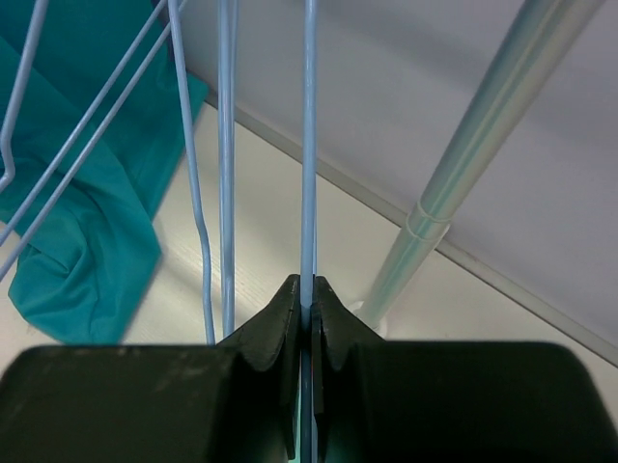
What's the depth to pixel column 195, row 127? Answer in cm. Leave out the unit. Answer: 56.3
Which one is farther, camera-wise: pixel column 379, row 60 or pixel column 280, row 207? Answer: pixel column 280, row 207
Distance of pixel column 573, row 329 from camera < 81 centimetres? Return a boolean. Answer: True
For the log: distance between pixel column 133, row 208 and pixel column 195, row 127? Answer in cm. Leave out the unit. Answer: 16.4
Is pixel column 133, row 208 less than 80 centimetres out from the lens? Return a boolean. Answer: True
